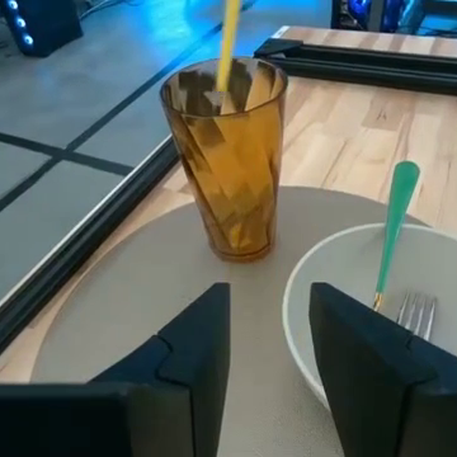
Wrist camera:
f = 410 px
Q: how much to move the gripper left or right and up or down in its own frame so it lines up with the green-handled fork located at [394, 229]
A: Move the gripper 0.10 meters right and 0.04 meters down.
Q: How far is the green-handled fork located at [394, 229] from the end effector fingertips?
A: Around 0.21 meters, I'd say.
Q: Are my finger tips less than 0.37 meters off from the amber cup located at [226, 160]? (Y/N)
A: Y
